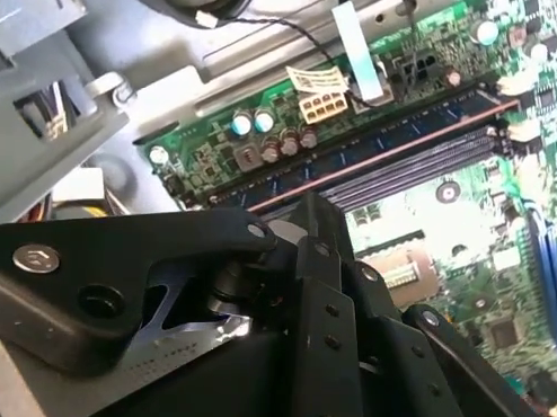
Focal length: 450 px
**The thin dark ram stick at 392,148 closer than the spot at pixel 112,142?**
Yes.

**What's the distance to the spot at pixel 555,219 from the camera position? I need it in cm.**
I'd say 21.9 cm.

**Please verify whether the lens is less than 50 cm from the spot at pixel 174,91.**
Yes.

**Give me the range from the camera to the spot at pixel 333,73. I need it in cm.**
I'd estimate 18.3 cm.

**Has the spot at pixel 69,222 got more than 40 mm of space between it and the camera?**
Yes.

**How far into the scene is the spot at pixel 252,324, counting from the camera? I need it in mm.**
I'd estimate 106 mm.

